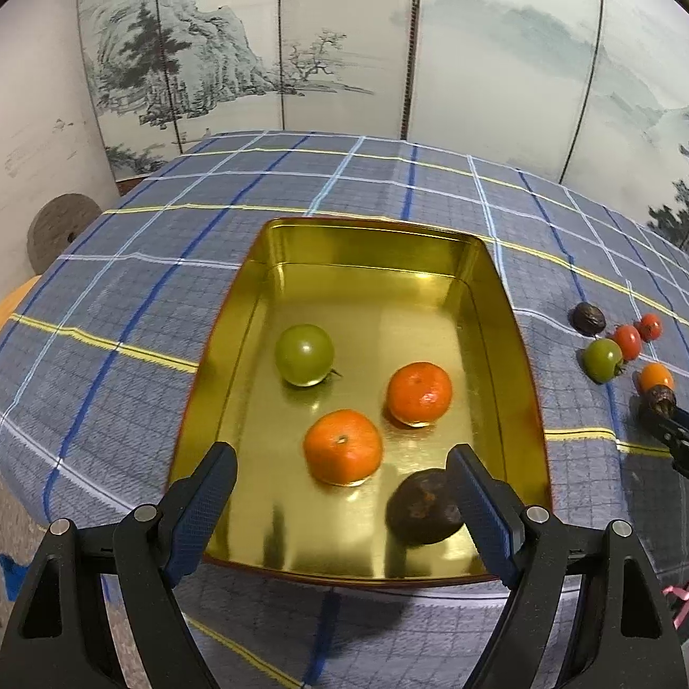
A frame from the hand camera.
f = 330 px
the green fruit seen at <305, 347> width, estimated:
3.4 centimetres
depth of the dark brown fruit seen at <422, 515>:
13.7 centimetres
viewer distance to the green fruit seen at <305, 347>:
18.5 centimetres
